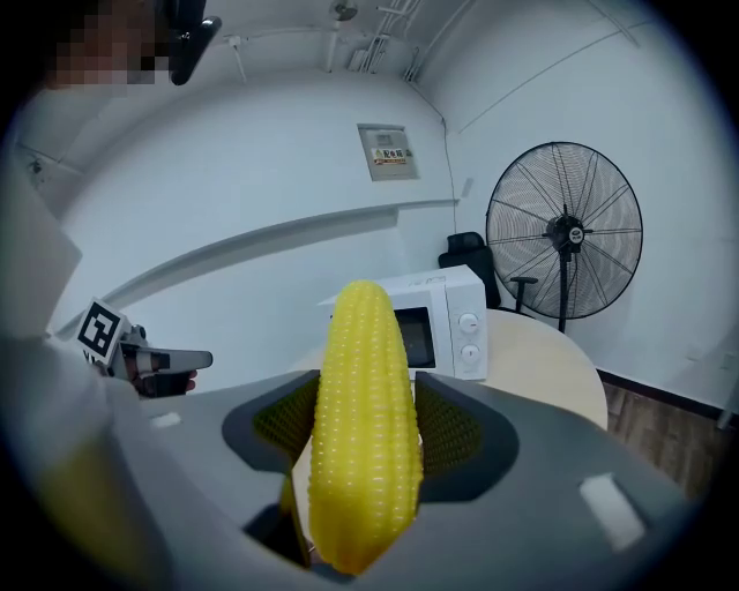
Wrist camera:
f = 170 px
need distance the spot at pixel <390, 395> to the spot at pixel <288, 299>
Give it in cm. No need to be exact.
135cm
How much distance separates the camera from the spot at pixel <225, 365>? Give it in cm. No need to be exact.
114cm
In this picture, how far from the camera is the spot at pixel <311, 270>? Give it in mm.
1296mm
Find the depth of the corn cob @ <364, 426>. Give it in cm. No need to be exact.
6cm
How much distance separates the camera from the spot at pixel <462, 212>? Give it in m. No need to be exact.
1.45m
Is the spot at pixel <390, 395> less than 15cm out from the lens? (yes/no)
yes
